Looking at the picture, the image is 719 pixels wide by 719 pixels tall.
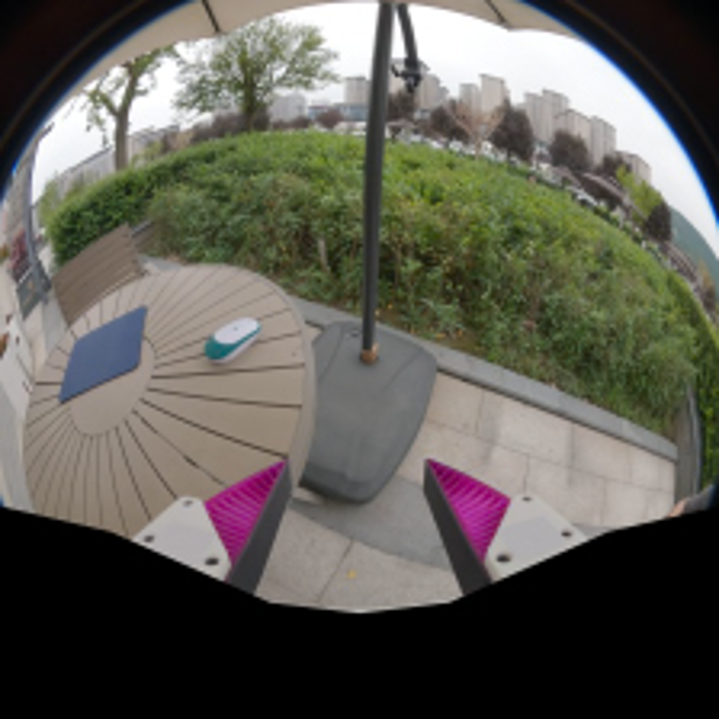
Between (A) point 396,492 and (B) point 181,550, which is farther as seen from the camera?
(A) point 396,492

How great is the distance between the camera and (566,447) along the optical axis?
3.726ft

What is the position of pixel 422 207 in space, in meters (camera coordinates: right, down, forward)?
(0.338, -0.823, 1.346)

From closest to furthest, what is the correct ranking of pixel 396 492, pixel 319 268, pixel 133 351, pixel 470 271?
pixel 133 351
pixel 396 492
pixel 470 271
pixel 319 268

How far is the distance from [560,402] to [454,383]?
67.4 centimetres

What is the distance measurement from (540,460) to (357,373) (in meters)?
1.00

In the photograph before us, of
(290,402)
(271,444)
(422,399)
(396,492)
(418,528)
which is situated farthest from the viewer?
(422,399)

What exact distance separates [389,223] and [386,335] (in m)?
0.61

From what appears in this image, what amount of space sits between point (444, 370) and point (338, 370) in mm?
569

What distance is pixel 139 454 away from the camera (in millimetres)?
272

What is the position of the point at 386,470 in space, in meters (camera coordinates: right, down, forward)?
(0.097, 0.406, 0.962)

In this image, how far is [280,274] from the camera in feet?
5.97

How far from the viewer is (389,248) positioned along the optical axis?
4.798 feet

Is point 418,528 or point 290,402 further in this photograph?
point 418,528

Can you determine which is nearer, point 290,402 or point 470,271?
point 290,402

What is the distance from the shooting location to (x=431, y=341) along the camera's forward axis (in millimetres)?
1560

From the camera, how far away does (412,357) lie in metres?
1.31

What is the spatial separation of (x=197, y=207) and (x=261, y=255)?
0.94 metres

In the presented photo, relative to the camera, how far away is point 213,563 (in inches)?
2.41

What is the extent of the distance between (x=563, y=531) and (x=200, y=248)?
2.65 meters

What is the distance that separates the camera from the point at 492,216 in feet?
4.17

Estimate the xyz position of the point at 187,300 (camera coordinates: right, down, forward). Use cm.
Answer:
(-36.7, -12.4, 50.8)

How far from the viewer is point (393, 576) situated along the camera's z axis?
2.511 ft
